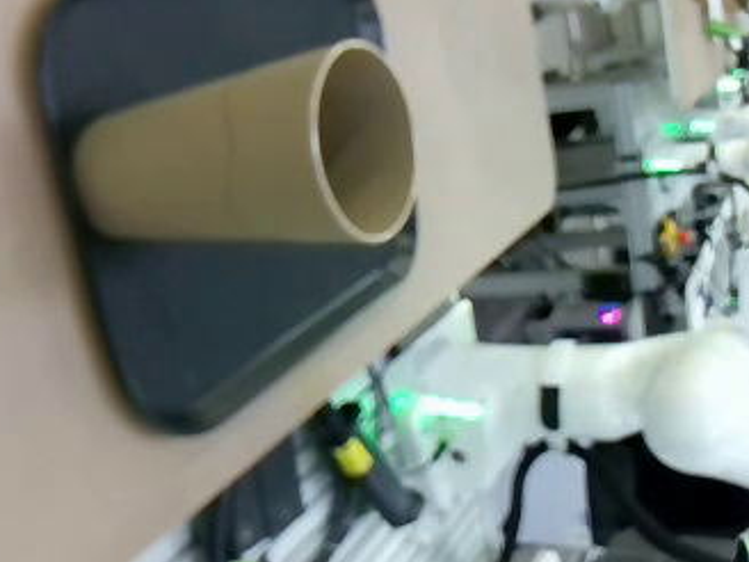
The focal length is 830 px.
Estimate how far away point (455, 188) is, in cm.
79.1
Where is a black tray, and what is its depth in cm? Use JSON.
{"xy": [206, 320], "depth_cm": 48.0}
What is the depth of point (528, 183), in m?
0.96
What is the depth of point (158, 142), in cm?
35.6
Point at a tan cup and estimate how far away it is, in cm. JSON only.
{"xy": [288, 149], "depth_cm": 31.5}
